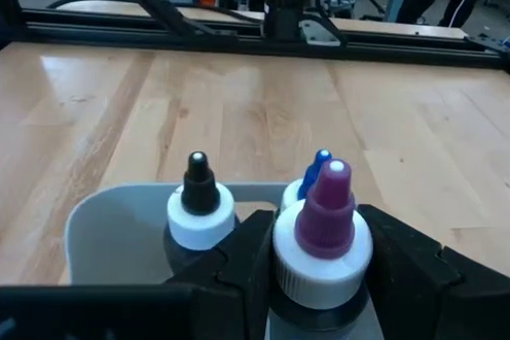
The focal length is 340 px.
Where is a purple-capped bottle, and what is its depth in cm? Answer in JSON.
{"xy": [322, 236], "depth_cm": 8.0}
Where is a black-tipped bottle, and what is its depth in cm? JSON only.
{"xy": [202, 222], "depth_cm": 13.1}
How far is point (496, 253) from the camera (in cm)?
25.7
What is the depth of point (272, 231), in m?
0.090
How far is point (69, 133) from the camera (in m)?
0.310
